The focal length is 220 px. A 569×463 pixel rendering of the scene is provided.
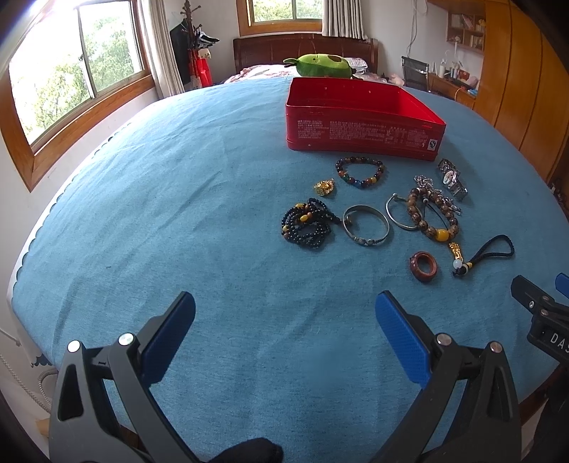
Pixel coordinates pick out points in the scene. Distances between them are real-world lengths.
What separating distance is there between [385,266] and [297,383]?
0.12 meters

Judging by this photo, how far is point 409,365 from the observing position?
0.215 feet

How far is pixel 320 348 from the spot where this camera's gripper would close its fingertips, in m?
0.06

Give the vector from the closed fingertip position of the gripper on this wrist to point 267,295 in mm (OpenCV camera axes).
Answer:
(-14, 14, 41)

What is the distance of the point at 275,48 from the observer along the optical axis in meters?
1.97

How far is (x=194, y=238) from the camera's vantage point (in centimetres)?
21.1

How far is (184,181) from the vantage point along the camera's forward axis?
272 millimetres

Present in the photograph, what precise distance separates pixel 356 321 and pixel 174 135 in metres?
0.47

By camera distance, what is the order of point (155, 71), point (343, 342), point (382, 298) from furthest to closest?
point (155, 71) > point (343, 342) > point (382, 298)

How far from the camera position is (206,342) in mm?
148

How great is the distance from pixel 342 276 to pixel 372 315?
0.137 ft

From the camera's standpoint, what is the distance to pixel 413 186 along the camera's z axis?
243mm

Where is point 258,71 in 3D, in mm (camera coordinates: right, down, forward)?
(-305, -1829, 1948)

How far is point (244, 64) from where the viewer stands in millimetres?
2133

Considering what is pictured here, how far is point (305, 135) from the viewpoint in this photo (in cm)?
28.2

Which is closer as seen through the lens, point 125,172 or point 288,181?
point 288,181

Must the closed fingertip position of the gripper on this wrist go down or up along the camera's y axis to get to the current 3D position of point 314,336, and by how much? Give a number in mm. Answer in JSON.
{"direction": "down", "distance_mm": 41}

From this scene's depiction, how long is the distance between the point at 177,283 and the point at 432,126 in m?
0.38

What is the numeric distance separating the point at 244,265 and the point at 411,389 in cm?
17.5

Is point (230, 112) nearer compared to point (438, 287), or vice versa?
point (438, 287)

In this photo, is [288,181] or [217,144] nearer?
[288,181]

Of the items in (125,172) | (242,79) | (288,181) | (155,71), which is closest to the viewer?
(288,181)

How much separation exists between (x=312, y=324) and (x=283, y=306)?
2.7 cm

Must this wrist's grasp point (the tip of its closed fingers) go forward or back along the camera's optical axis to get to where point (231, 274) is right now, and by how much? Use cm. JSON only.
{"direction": "forward", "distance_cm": 5.4}

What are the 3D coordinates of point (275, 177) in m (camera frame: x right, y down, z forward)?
(-0.012, -0.069, 0.260)

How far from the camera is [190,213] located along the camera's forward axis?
233 millimetres

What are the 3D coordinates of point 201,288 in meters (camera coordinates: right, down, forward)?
(-0.073, 0.047, 0.177)
